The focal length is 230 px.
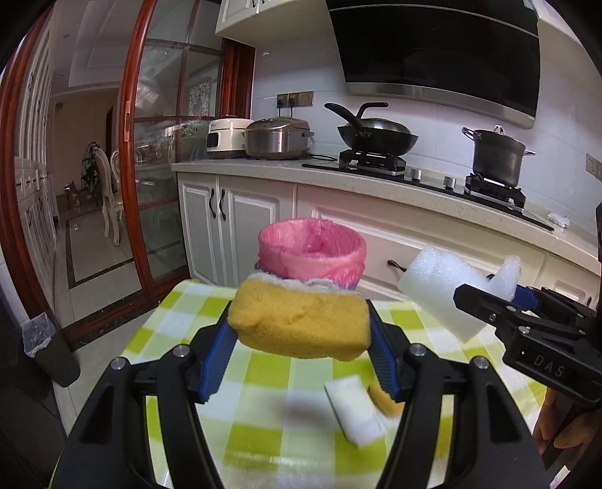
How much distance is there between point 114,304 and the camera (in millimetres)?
1125

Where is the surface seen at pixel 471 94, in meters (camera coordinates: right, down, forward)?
(0.687, -0.618, 0.583)

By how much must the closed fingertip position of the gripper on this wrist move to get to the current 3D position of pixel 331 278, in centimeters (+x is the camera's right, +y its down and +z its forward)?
(6.0, 2.4, 30.8)

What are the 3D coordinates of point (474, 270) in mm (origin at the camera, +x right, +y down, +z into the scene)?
(144, 19, 152)

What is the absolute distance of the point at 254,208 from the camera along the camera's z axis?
813 millimetres

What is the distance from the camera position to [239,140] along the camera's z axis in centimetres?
109.1

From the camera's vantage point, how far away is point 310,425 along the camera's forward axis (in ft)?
0.67

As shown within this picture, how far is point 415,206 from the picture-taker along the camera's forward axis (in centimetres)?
49.9

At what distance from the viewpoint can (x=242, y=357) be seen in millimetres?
289

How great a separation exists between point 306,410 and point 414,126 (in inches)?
44.80

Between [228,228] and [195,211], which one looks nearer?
[228,228]

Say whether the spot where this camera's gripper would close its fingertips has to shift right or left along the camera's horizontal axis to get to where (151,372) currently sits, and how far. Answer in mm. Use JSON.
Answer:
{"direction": "left", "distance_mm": 55}

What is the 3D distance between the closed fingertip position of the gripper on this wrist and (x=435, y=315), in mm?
118

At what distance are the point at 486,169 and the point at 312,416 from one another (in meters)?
0.79

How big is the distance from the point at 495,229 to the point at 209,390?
1.873 feet

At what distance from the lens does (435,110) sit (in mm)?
797

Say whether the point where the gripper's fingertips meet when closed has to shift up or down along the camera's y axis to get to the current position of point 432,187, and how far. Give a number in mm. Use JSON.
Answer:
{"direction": "up", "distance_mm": 188}

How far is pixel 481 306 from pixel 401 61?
1.01 meters

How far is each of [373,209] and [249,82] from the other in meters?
1.34

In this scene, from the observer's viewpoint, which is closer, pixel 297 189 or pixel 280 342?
pixel 280 342

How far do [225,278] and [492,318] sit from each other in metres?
1.10

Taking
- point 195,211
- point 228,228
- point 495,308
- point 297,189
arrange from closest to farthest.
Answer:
1. point 495,308
2. point 297,189
3. point 228,228
4. point 195,211

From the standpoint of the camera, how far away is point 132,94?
0.75 metres

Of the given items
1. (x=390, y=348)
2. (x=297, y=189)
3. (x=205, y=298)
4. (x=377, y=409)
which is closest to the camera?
(x=390, y=348)

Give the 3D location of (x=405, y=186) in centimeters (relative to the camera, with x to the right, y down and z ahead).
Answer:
(25.5, -14.9, 50.7)

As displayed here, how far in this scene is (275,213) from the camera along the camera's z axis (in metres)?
0.77
